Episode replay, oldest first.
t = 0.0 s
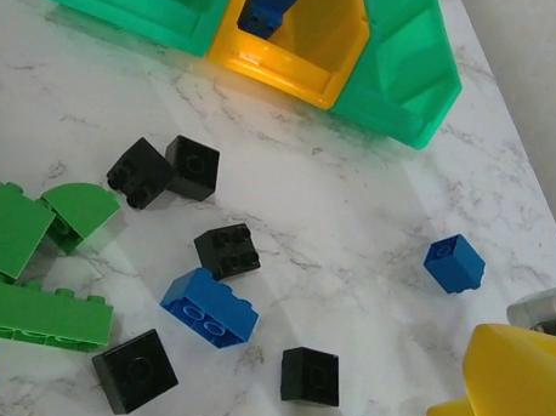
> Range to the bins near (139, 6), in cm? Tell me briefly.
Its depth is about 31.3 cm.
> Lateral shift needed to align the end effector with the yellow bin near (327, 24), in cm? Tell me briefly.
Approximately 8.5 cm to the right.
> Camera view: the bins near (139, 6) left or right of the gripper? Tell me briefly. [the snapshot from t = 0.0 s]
Left, judging by the image.
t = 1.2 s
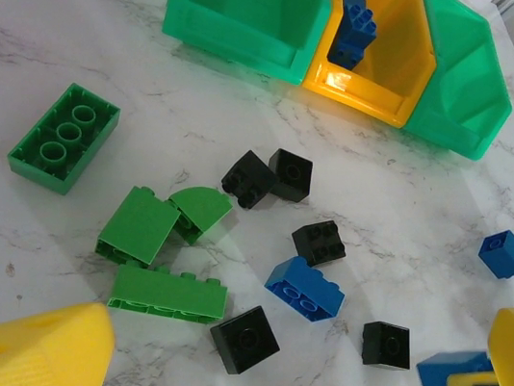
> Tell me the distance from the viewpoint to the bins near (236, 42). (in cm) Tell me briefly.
30.2 cm.
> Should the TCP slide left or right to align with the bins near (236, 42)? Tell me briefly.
Left for the bins near (236, 42).
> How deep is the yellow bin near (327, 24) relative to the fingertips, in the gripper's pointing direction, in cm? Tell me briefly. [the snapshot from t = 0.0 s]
Approx. 37.1 cm.
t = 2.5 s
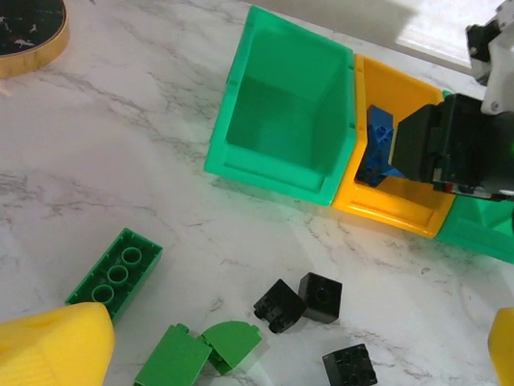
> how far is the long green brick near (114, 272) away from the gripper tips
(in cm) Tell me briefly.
It measures 20.8 cm.
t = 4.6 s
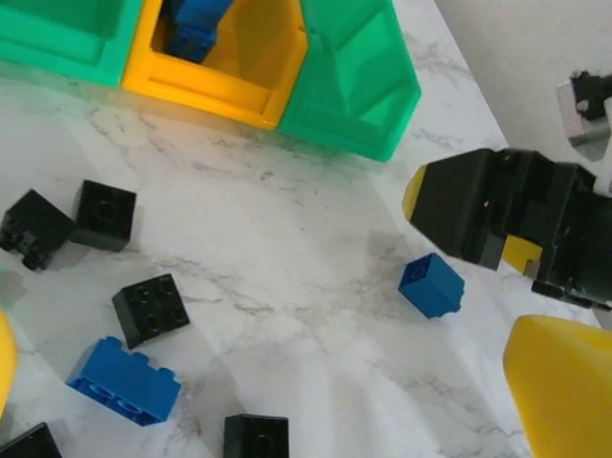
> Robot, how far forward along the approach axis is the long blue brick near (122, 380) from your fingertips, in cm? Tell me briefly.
That'd be 8.7 cm.
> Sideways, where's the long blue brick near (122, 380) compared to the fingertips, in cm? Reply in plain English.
6.6 cm to the left to line up with the long blue brick near (122, 380).
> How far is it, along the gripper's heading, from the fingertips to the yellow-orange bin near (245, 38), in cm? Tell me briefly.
Roughly 36.9 cm.
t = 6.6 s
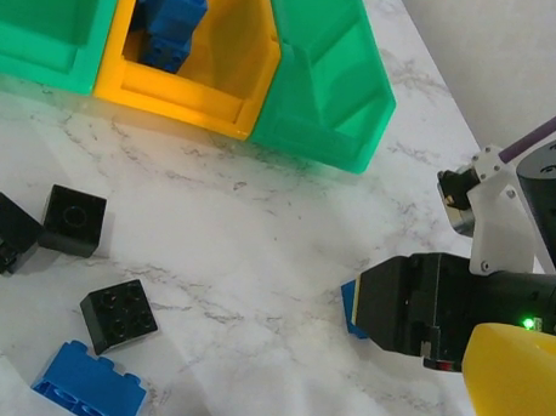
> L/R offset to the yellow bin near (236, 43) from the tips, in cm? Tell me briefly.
Best guess: 0.5 cm to the right.
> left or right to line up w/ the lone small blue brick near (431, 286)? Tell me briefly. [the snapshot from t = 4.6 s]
Right, that's it.
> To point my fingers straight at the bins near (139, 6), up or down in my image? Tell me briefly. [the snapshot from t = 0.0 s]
It's up.
